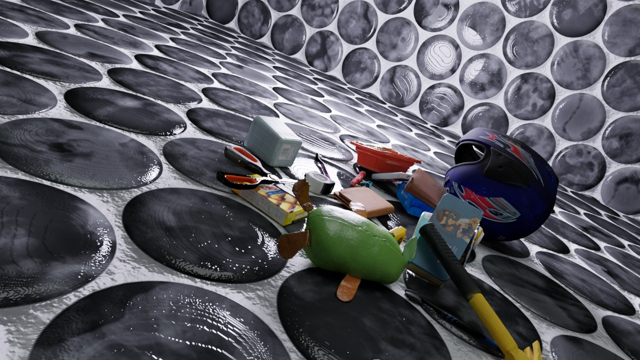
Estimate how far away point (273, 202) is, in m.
0.884
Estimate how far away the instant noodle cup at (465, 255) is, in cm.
97.9
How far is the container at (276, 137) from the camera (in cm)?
113.5
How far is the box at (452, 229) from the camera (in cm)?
88.1
